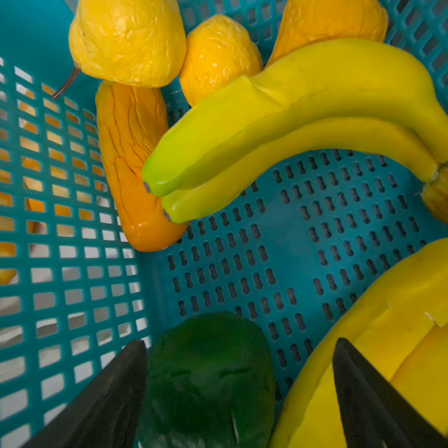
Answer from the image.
Q1. Someone faces the lens and wants the dark green fruit seen at [208, 372]. Starting from the orange fruit seen at [132, 163], which way should they reach, their right or left?
A1. left

Q2. Moving at the same steady speed straight from the camera, which could the gripper reach first, the dark green fruit seen at [208, 372] or the orange fruit seen at [132, 163]?
A2. the dark green fruit

Q3. Which side of the dark green fruit seen at [208, 372] would I tap, right or left as seen in the image, to move it closer to the orange fruit seen at [132, 163]?
A3. right

